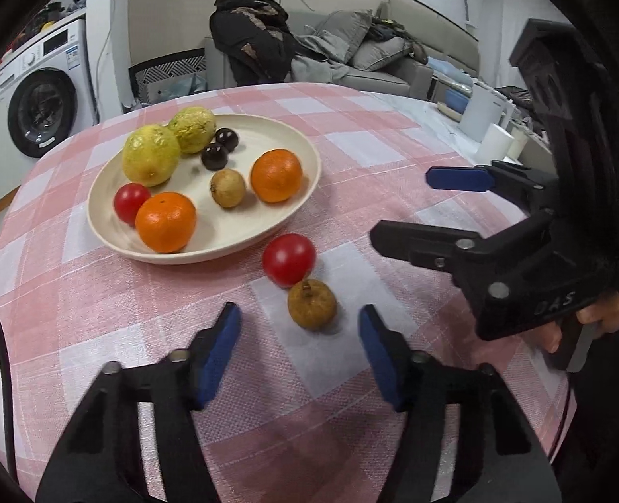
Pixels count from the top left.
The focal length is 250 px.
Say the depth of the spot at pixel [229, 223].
about 6 inches

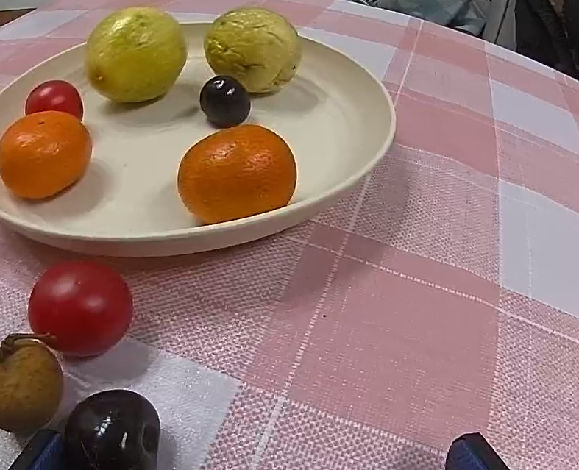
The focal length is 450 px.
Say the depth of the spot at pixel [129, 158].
about 8 inches

